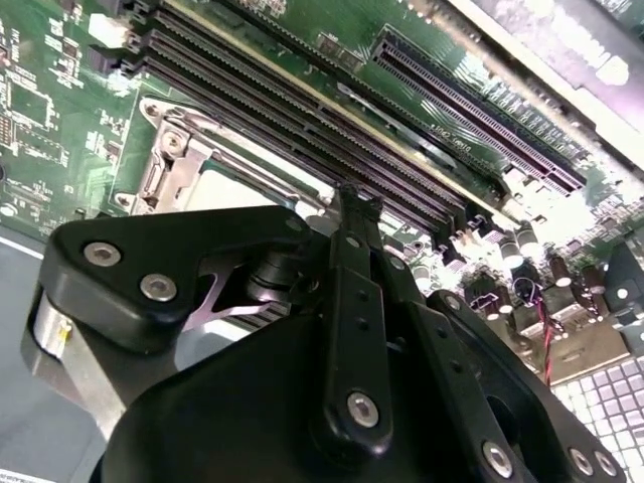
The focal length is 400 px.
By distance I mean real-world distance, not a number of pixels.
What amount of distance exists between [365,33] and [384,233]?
86 mm

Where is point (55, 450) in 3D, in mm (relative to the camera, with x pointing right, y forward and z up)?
(-116, 173, -92)

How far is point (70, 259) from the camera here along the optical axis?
0.07 m

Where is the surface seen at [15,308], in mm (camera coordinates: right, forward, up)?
(-152, 197, -34)

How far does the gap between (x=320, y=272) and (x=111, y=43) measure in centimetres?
9.4

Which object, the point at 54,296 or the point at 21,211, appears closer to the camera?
the point at 54,296

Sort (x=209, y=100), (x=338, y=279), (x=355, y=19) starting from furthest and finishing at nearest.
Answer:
1. (x=209, y=100)
2. (x=355, y=19)
3. (x=338, y=279)

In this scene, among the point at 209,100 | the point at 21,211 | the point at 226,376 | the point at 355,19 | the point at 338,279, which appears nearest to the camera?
the point at 226,376

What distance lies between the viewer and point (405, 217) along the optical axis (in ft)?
0.55

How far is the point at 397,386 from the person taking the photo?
0.265ft

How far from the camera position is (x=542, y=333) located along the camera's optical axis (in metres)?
0.19

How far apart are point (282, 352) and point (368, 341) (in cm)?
1.7

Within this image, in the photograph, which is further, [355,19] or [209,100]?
[209,100]

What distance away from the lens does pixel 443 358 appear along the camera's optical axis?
82 mm

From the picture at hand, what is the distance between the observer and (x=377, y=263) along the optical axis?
120mm

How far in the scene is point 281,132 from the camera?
150mm

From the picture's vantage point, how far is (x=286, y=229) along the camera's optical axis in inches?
4.29

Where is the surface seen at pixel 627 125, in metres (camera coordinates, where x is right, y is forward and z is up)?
(0.051, 0.065, 0.019)

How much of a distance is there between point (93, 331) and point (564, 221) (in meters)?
0.17

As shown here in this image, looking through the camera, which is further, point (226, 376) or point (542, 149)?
point (542, 149)

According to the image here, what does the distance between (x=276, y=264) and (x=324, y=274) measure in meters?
0.01

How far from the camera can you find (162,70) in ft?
0.45

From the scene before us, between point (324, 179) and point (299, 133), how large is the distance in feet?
0.08
